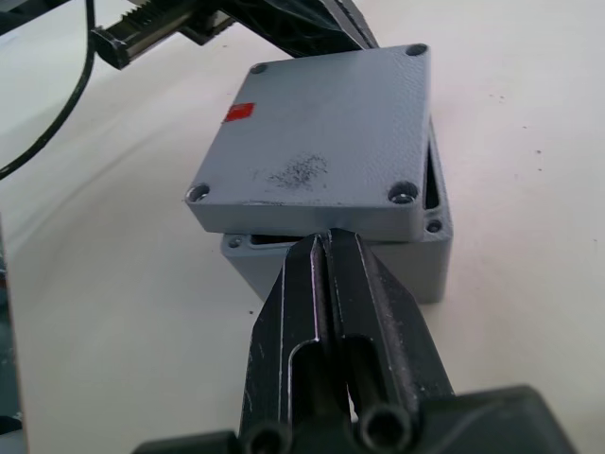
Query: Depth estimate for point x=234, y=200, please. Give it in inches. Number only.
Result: 4.1
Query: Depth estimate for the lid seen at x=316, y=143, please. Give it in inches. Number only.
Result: 4.3
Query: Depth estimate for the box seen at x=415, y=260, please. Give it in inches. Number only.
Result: 4.2
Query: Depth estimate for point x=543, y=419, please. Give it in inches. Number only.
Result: 1.7
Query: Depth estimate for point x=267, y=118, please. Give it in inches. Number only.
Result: 4.8
